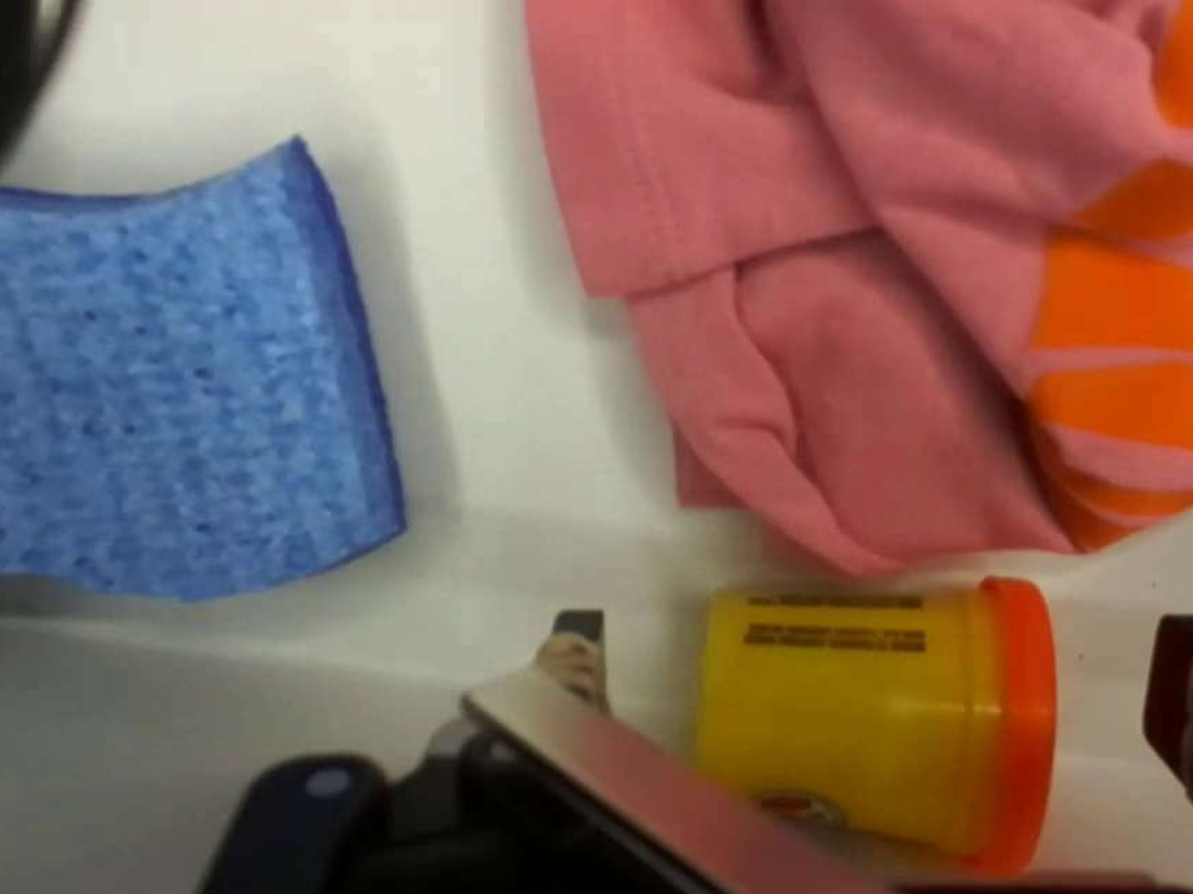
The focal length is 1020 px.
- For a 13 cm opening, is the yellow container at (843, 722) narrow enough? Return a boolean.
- true
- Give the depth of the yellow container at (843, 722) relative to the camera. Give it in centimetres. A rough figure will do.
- around 17 cm
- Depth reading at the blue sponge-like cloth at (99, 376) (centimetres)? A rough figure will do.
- around 15 cm
